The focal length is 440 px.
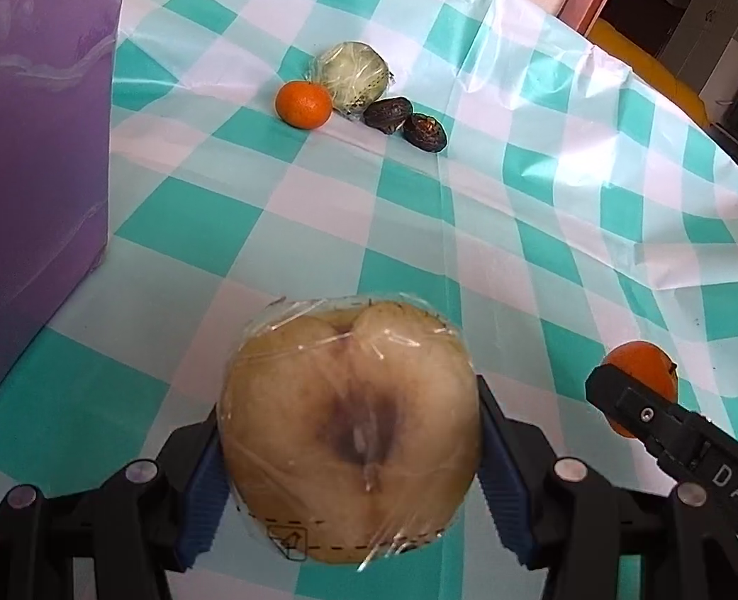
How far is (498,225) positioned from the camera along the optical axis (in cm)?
31.0

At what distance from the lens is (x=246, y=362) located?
9.3 centimetres

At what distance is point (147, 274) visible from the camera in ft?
0.536

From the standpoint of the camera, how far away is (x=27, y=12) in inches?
2.19

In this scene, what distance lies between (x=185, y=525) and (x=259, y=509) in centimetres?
2.0

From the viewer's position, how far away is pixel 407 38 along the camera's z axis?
0.360m

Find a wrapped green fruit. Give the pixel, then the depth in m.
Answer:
(354, 77), 0.325 m

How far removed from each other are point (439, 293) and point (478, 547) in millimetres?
129

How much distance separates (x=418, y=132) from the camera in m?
0.344

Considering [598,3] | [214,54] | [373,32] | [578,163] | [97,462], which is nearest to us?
[97,462]

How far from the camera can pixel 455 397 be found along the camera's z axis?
0.317 feet

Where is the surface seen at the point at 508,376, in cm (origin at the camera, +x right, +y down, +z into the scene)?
(6.8, 3.8, 20.4)

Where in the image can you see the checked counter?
(430, 237)

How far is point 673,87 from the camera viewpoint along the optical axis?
1.116m

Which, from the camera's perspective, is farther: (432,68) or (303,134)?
(432,68)

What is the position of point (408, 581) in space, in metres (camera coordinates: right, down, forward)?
(0.013, 0.092, 0.120)

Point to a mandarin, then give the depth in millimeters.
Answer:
[303,104], 280 millimeters

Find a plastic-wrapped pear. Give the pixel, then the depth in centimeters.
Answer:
[349, 436], 8.6 centimeters

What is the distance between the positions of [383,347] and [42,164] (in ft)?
0.339

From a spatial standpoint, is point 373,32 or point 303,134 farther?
point 373,32
